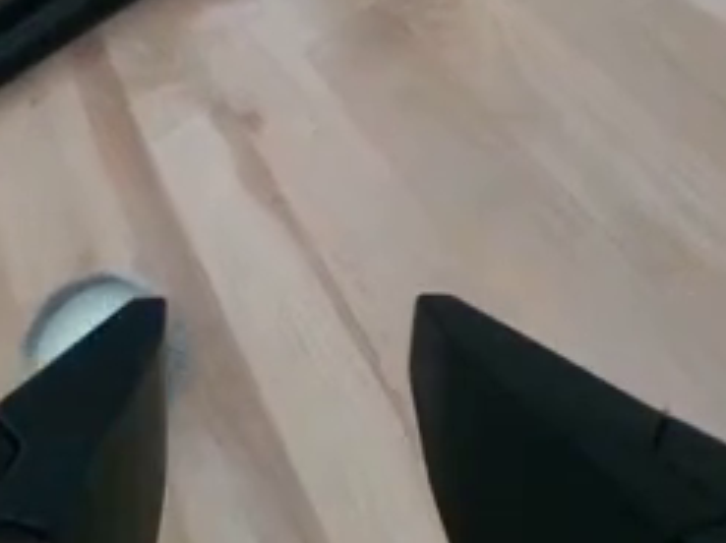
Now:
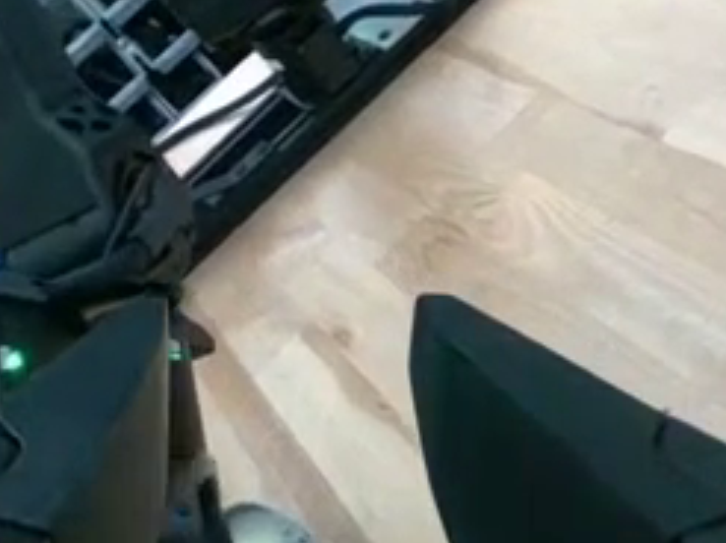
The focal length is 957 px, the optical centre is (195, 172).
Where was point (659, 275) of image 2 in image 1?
[604, 116]
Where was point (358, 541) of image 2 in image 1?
[221, 335]
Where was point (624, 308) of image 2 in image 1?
[557, 143]
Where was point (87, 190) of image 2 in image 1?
moved
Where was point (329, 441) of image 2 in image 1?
[214, 223]
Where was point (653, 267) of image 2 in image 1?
[600, 105]
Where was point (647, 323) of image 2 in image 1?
[578, 163]
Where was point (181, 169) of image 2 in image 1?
out of view
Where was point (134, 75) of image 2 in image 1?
out of view
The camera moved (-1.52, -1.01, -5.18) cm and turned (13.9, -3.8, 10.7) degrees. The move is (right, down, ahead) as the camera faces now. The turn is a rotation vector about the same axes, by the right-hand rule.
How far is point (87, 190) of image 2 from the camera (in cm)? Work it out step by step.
In image 1: it moved, so can't triangulate
Depth ~ 35.8 cm
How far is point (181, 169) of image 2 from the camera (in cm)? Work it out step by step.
In image 1: out of view, so can't triangulate
Depth ~ 74.1 cm
